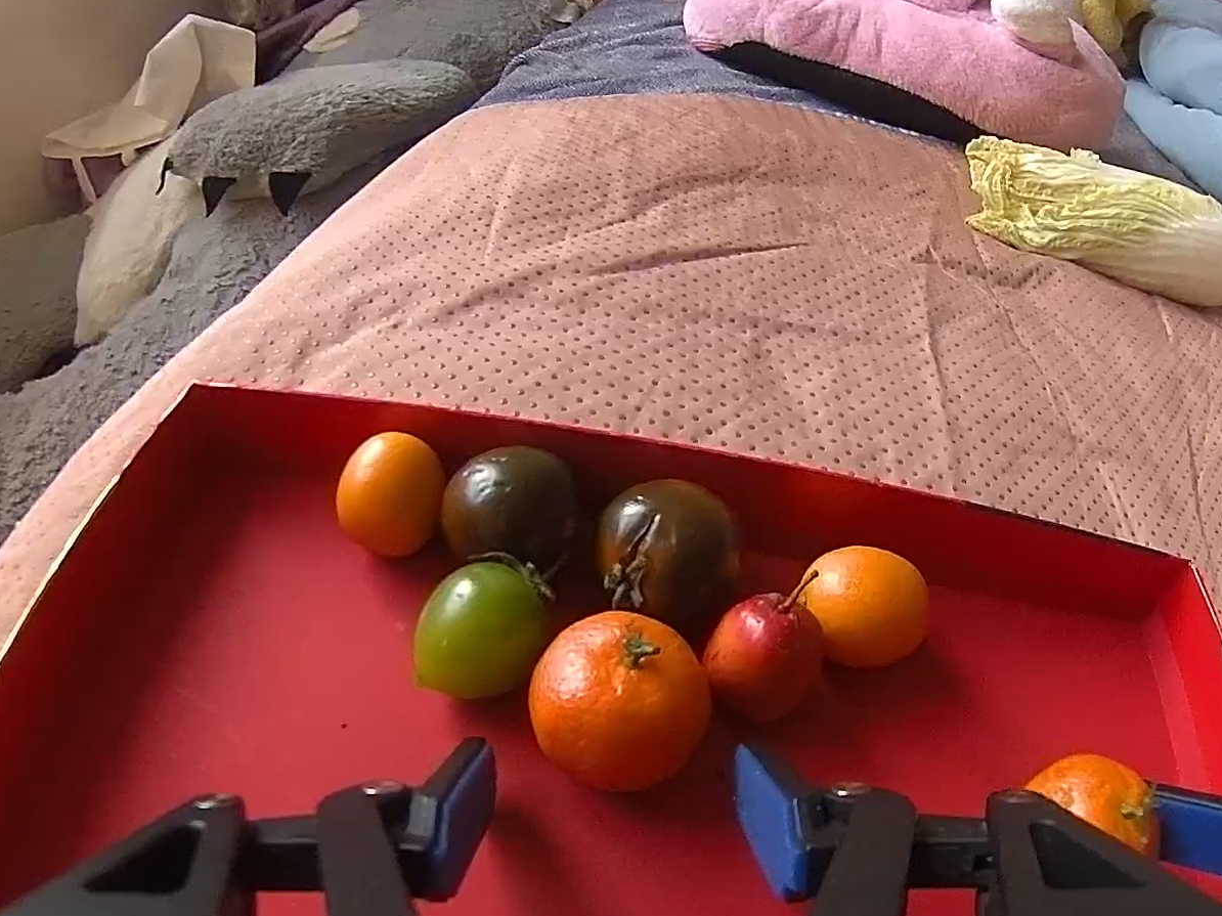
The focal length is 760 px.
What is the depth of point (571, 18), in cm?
97.8
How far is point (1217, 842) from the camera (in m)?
0.124
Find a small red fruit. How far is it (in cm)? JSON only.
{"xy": [762, 655], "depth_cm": 17.3}
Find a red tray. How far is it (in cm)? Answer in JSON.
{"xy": [143, 760], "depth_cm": 16.1}
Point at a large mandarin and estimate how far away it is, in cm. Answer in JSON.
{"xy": [619, 699], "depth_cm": 15.5}
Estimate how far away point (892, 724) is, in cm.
19.2
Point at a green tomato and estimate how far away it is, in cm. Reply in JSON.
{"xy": [478, 629], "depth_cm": 16.9}
